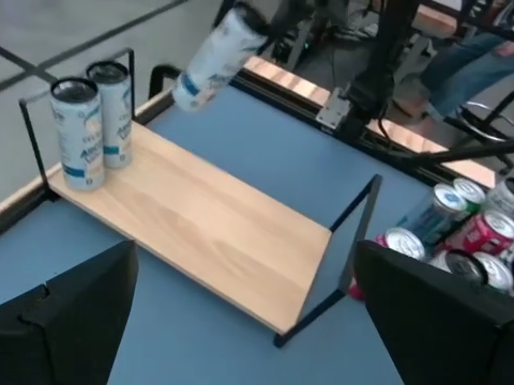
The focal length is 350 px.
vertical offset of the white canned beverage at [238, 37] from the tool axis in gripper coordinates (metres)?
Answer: Up by 0.092 m
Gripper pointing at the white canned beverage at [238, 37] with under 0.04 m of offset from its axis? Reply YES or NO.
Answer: NO
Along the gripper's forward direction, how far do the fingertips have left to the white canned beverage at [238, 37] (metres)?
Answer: Around 0.348 m
